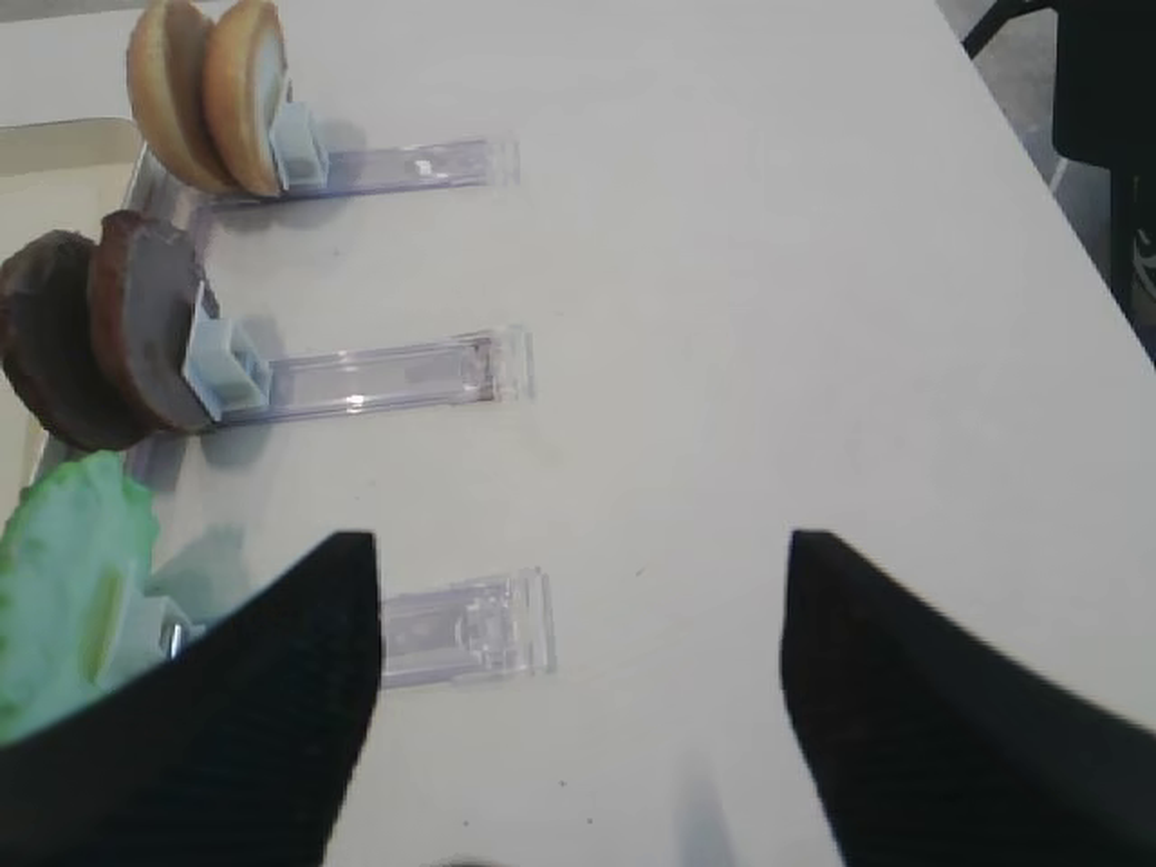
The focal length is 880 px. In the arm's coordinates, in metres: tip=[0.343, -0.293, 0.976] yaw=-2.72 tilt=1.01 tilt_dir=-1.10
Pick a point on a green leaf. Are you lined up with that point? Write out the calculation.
Green leaf: at (73, 578)
Where the gripper would land if lowered straight down: (622, 854)
Gap right in the image ≈ -0.163 m
Gap up in the image ≈ 0.066 m
Image right, in the arm's axes = (cos(yaw), sin(yaw)) = (cos(-2.72), sin(-2.72)) = (-0.912, -0.409)
Image up, in the arm's axes = (-sin(yaw), cos(yaw)) = (0.409, -0.912)
Move = gap right · image right + gap up · image up = -0.163 · (-0.912, -0.409) + 0.066 · (0.409, -0.912) = (0.176, 0.006) m
Target = tip + move = (0.343, -0.293) + (0.176, 0.006) = (0.519, -0.287) m
Length of the move = √(0.176² + 0.006²) = 0.176 m
Lined up (within 0.02 m)? 0.176 ≥ 0.02, so no
